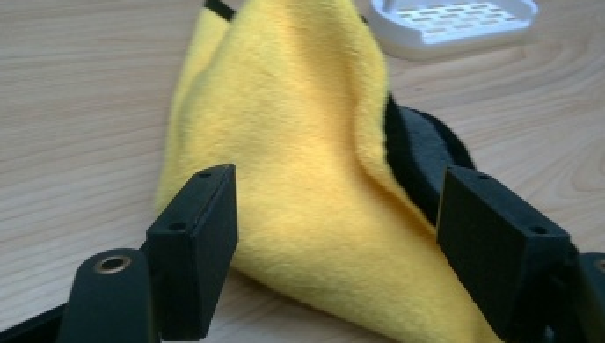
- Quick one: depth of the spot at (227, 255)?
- 90 mm
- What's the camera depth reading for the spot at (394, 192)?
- 146 mm
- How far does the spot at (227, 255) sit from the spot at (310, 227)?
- 55 mm
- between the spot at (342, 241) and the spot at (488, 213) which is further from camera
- the spot at (342, 241)
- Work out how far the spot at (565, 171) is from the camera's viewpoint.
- 229 mm
